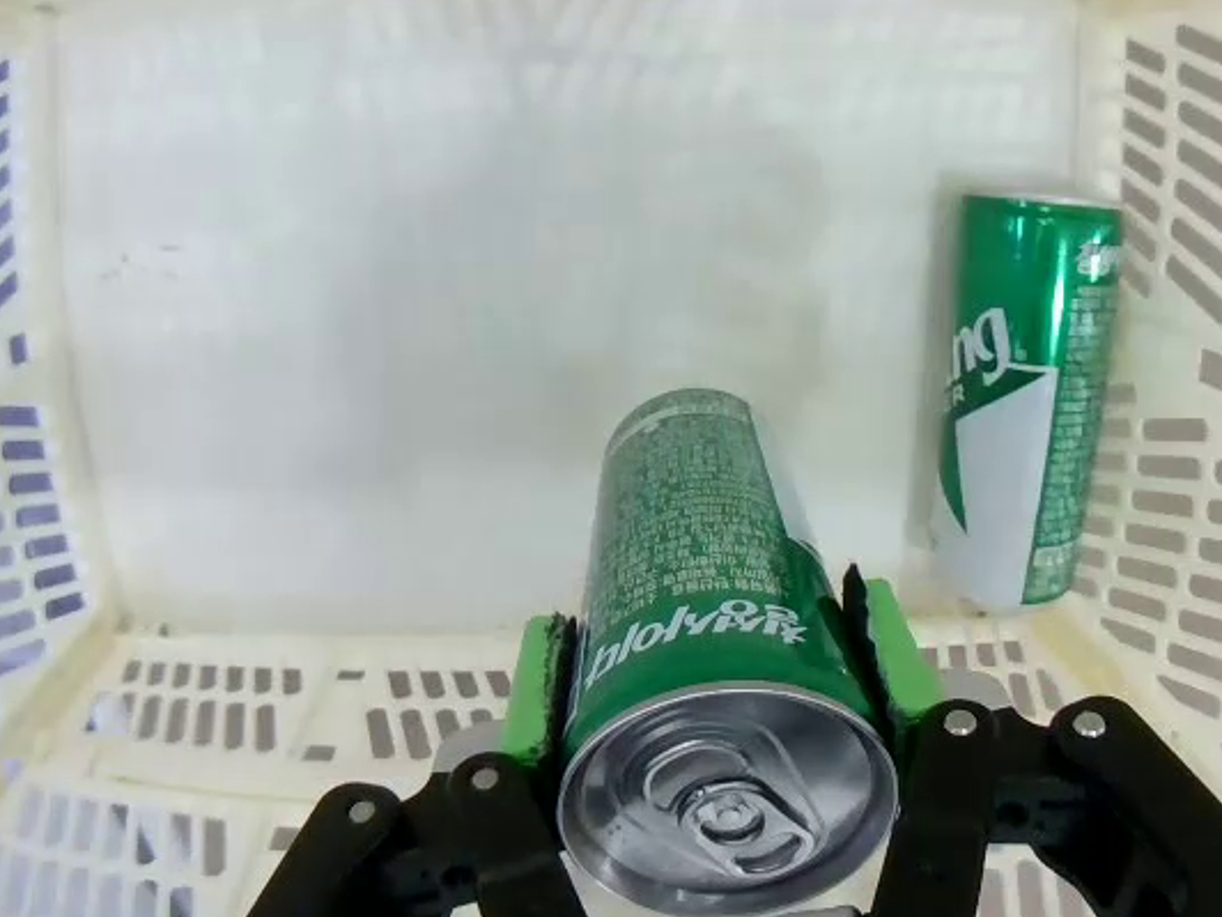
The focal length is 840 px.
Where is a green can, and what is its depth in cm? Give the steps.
Position in the image: (701, 548)
Edge pixels: (580, 642), (857, 666)
Size in the image = √((857 − 580)² + (666 − 642)²) = 278 px
Physical size ≈ 4.5 cm
Depth = focal length × physical size / size in the image = 840 × 4.5 / 278 = 13.6 cm
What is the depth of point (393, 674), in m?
0.27
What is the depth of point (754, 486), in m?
0.17
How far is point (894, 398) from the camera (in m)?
0.28
